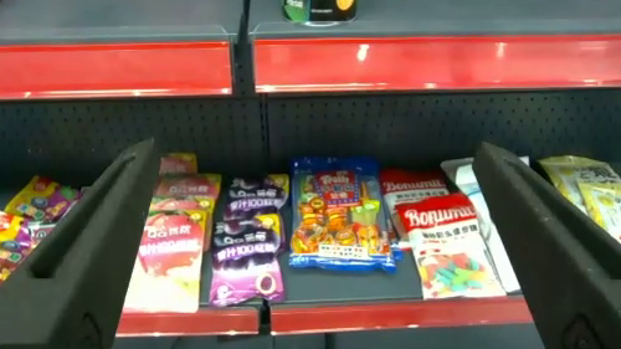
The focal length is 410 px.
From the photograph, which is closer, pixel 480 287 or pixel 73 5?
pixel 73 5

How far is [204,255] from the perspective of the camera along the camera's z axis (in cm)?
63.5

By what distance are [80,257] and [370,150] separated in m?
0.720

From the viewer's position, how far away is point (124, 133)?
0.698 metres

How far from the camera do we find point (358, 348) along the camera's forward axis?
0.937 metres

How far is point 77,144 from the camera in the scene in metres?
0.704

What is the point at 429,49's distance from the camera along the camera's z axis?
0.313 meters

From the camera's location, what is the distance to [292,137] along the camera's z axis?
2.417ft

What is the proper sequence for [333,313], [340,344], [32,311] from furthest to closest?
[340,344] > [333,313] > [32,311]

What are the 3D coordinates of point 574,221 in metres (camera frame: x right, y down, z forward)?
(0.060, 0.011, 0.094)

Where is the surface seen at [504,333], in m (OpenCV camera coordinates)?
(0.461, 0.378, 0.978)

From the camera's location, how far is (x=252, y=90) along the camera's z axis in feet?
1.037

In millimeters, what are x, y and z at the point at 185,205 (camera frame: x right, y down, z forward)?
(-210, 53, 669)

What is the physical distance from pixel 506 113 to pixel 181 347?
0.833 metres

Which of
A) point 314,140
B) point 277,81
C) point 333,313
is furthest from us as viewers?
point 314,140

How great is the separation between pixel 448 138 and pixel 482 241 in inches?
8.58

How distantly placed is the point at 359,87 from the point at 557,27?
0.519 ft

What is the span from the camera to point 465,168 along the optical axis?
27.46 inches

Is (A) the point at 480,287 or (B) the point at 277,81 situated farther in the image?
(A) the point at 480,287

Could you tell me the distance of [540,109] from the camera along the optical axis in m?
0.748

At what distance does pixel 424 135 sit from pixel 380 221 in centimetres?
20.5

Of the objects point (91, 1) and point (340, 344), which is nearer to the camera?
point (91, 1)

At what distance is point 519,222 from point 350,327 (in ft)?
1.801
